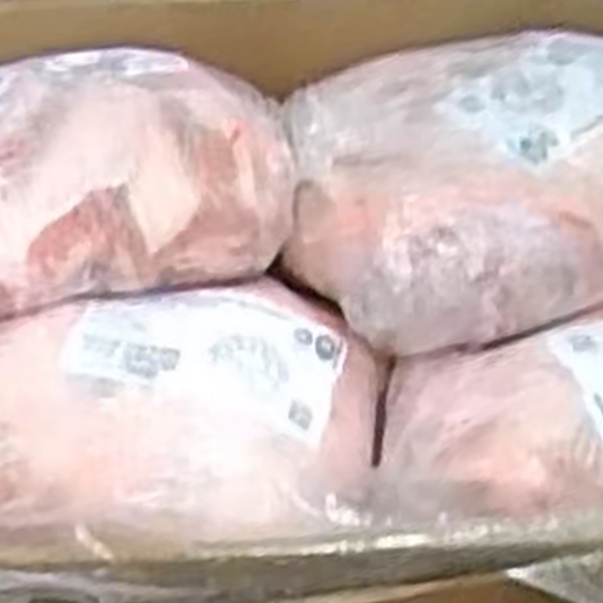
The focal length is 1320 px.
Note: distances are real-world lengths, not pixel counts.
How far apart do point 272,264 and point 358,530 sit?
193 mm

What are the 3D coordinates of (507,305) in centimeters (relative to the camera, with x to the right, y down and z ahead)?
(12.0, 0.3, 78.0)

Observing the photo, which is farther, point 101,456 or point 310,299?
point 310,299

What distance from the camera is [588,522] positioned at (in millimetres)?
678

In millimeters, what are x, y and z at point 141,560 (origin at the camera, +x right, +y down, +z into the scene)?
(-80, 129, 654)

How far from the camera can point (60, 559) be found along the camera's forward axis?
647mm

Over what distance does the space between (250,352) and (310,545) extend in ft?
0.457

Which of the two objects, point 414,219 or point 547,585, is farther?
point 414,219

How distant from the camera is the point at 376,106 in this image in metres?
0.831

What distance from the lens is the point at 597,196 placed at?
0.784 meters

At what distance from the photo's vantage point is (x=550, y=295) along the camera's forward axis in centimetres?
78.4

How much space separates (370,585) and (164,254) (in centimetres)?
23.2

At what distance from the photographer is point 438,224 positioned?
2.460 feet

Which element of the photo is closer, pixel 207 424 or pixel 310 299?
pixel 207 424

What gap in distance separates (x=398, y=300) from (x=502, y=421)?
92mm

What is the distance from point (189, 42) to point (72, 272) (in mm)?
207

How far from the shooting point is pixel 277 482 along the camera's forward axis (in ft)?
2.327

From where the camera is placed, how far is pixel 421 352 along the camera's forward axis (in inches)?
31.01

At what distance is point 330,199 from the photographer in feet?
2.595

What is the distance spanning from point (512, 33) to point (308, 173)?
0.665ft

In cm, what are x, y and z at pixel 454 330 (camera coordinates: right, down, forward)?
(9.0, 1.7, 78.1)
